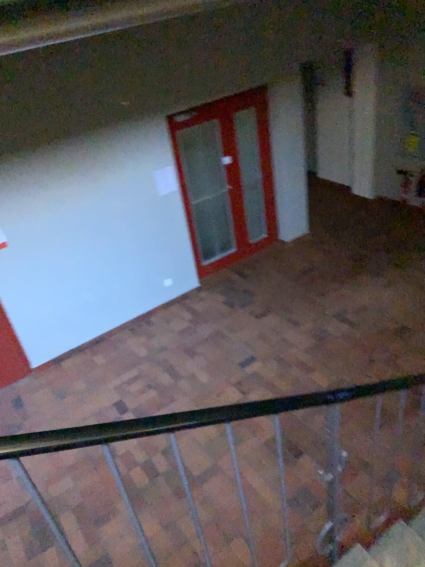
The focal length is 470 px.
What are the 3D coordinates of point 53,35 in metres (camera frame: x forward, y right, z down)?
(2.38, -0.81, -1.26)

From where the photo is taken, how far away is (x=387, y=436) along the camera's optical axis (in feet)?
12.6

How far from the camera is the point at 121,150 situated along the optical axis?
4.71 metres

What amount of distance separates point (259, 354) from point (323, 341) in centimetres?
69

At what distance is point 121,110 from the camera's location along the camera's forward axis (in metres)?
4.54

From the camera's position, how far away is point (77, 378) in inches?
195

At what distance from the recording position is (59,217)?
4.63 m

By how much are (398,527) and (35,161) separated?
3952 mm

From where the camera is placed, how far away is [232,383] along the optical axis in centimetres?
462

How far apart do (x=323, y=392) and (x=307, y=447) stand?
623 mm

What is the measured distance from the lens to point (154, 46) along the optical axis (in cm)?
447

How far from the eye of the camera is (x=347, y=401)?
13.8ft

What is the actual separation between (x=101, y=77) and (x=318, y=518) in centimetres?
406

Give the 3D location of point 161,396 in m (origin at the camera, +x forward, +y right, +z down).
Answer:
(4.57, -0.49, 1.09)

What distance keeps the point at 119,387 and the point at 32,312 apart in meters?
1.19

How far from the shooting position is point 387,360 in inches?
180

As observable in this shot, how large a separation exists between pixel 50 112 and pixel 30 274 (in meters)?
1.56

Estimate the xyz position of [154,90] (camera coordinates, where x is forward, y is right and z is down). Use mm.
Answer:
(4663, -572, -1914)
